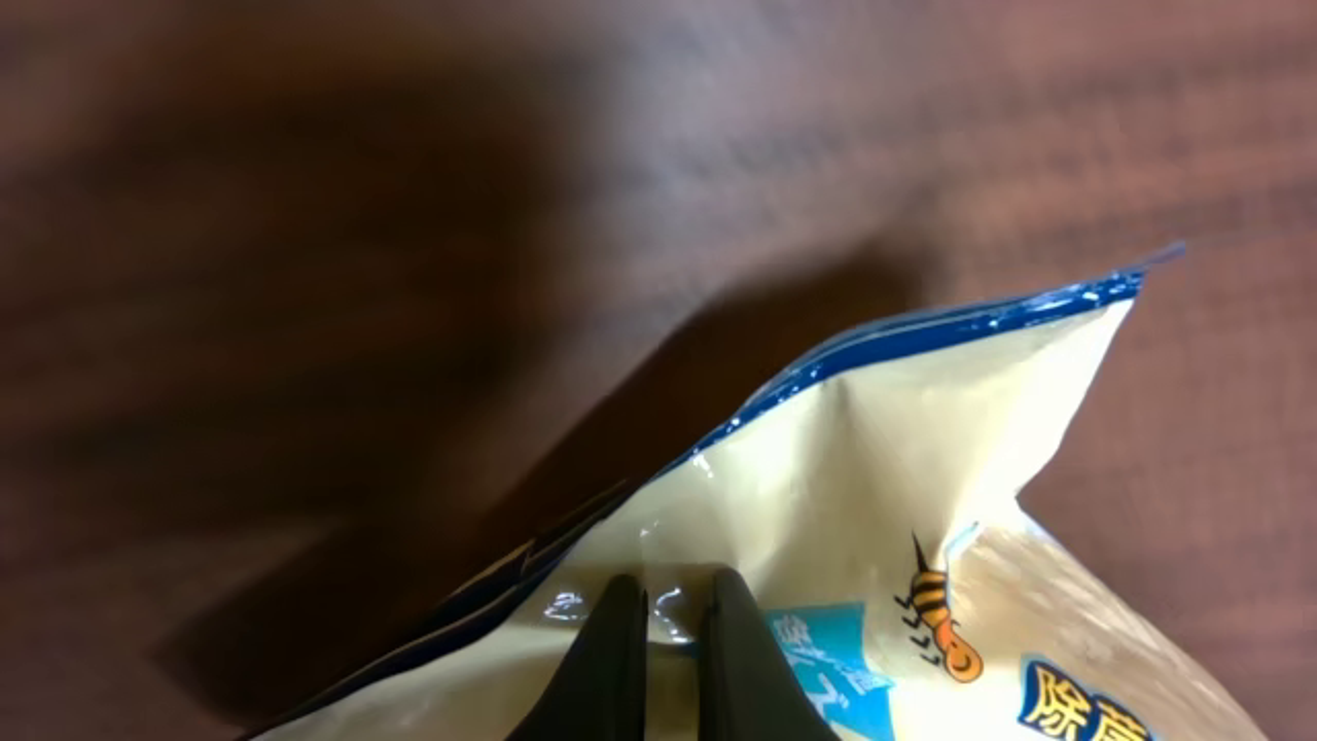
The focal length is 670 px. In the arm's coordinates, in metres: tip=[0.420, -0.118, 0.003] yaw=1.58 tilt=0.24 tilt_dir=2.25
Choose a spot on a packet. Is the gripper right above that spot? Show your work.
Packet: pixel (953, 634)
Where the gripper would land: (654, 608)
Gap right in the image ≈ 0.040 m
Gap up in the image ≈ -0.001 m
Image right, in the arm's axes = (cos(yaw), sin(yaw)) = (cos(1.58), sin(1.58)) = (-0.009, 1.000)
Image up, in the arm's axes = (-sin(yaw), cos(yaw)) = (-1.000, -0.009)
Move = gap right × image right + gap up × image up = 0.040 × (-0.009, 1.000) + (-0.001) × (-1.000, -0.009) = (0.001, 0.040) m
Target = tip + move = (0.420, -0.118) + (0.001, 0.040) = (0.421, -0.078) m
Distance to move = √(0.001² + 0.040²) = 0.040 m
Lined up (within 0.02 m)? 0.040 ≥ 0.02, so no
